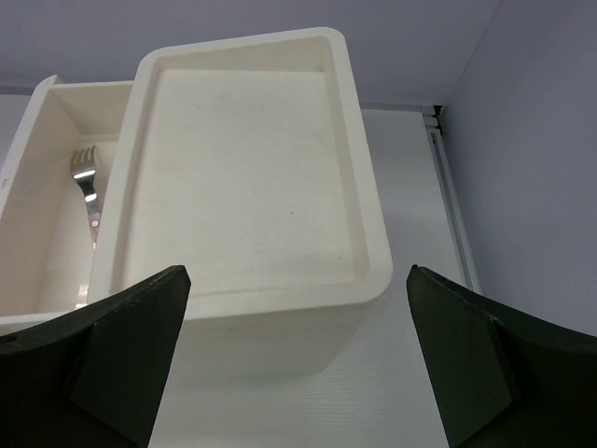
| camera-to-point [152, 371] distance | 115 millimeters. |
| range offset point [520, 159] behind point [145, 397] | 387 millimeters. |
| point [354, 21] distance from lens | 568 millimeters. |
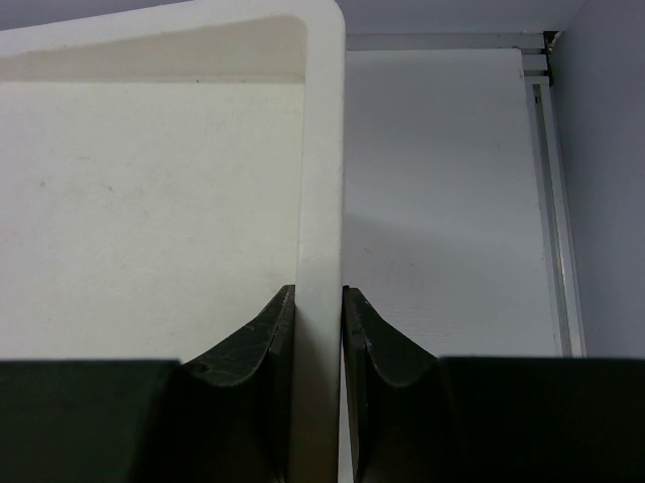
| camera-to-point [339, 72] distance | 137 millimeters. |
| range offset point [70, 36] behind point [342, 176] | 40 millimeters. |
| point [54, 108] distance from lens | 183 millimeters. |
